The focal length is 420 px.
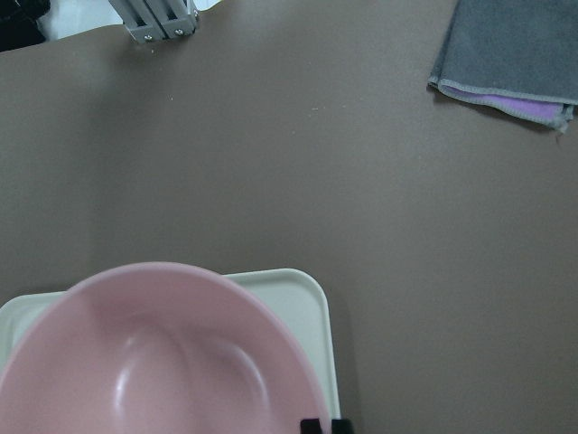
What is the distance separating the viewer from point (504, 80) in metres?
0.366

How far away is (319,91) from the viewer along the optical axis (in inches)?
15.79

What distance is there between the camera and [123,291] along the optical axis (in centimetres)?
21.5

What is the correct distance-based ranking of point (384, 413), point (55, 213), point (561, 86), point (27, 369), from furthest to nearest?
point (55, 213)
point (561, 86)
point (384, 413)
point (27, 369)

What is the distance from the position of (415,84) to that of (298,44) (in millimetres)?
123

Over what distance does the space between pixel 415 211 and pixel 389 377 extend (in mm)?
138

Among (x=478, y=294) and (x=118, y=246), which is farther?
(x=118, y=246)

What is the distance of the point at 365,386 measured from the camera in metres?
0.329

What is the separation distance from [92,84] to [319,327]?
34.4cm

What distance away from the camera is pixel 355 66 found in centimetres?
40.2

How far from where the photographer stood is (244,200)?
1.261 ft

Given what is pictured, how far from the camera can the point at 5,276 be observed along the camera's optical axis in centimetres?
40.2

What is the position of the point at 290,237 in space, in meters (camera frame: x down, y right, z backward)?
(0.019, 0.000, -0.369)

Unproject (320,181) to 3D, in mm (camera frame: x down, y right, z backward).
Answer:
(-31, 27, -378)

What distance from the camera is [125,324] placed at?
0.745ft

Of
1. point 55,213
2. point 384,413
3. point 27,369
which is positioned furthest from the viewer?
point 55,213

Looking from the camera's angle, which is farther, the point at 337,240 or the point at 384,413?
the point at 337,240

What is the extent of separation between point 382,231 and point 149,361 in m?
0.212

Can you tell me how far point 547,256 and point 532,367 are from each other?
8.8cm

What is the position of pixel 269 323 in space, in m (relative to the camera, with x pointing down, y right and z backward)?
(0.053, -0.010, -0.205)

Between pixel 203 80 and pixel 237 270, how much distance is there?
0.198 meters

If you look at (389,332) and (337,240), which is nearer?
(389,332)

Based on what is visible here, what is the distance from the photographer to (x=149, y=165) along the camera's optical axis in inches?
16.08
